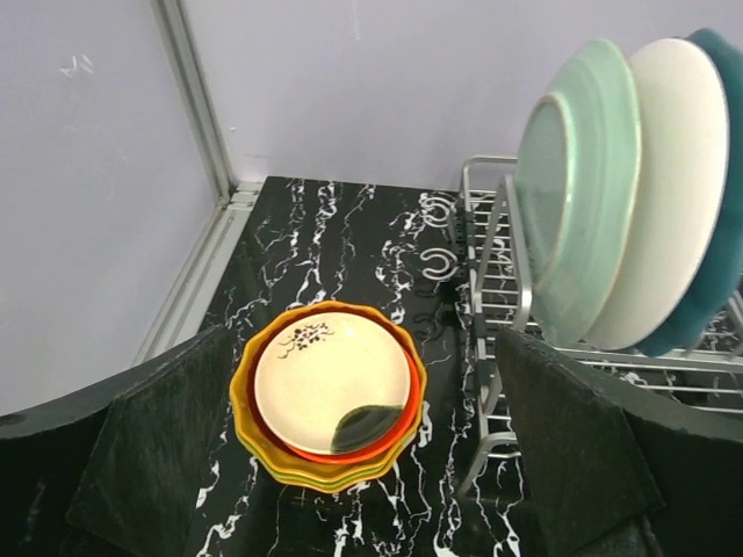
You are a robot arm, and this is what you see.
Horizontally in the image, is the pale mint green plate at pixel 576,174 on the left or the right of the teal plate at pixel 715,281?
=> left
Relative to the teal plate at pixel 715,281, is the cream round plate at pixel 331,374 on the left or the right in the image?
=> left
quick one: in the image, would the pale mint green plate at pixel 576,174 go down or up to get to the cream round plate at pixel 331,374?
=> down
The teal plate at pixel 715,281 doesn't move. Which direction in the frame, up or down, does the cream round plate at pixel 331,374 have to travel to reach it?
=> up
Will moving the gripper forward by 7 in overshoot the cream round plate at pixel 331,374 at the fingertips? (yes/no)
=> yes
To end up at the pale mint green plate at pixel 576,174, does the cream round plate at pixel 331,374 have to move farther from the camera or closer to it?
=> closer
